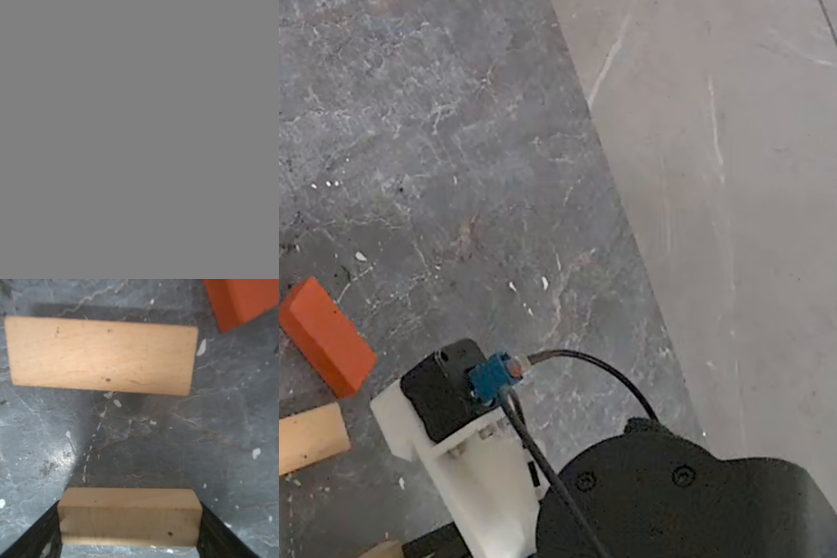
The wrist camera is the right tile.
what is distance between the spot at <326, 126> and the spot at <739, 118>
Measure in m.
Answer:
~0.452 meters
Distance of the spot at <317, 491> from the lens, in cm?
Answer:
~38.7 centimeters
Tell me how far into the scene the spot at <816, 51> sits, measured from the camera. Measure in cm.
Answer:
~80.4 centimeters
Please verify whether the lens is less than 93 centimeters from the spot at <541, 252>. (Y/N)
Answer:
Y
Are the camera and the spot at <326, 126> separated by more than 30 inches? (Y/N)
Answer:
N
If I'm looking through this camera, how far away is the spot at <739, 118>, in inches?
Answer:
~32.8 inches
